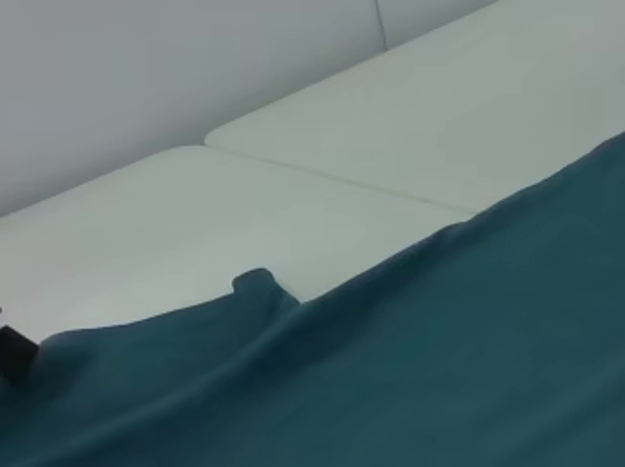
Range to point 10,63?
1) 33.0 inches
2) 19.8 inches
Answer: 1
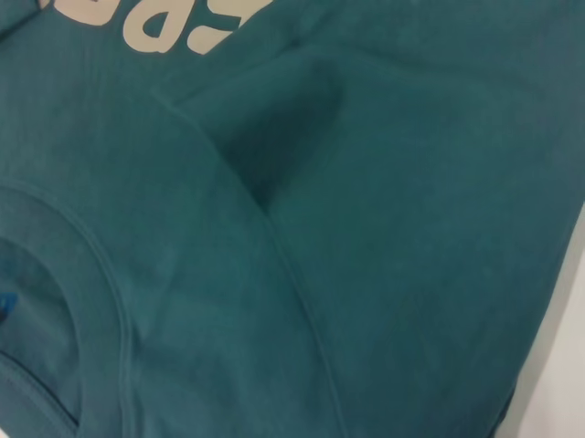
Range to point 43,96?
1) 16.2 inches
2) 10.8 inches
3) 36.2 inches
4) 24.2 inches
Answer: 2
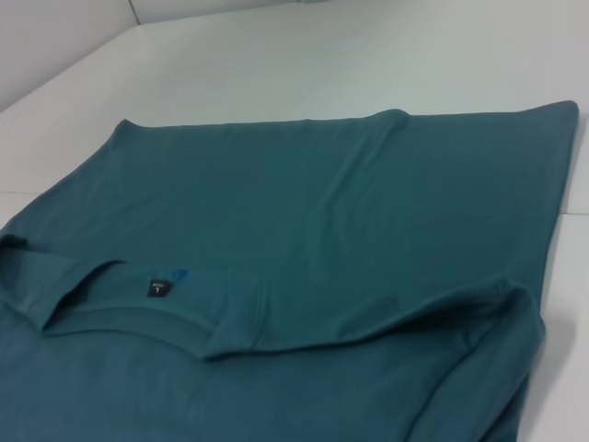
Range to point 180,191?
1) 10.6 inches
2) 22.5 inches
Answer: 2
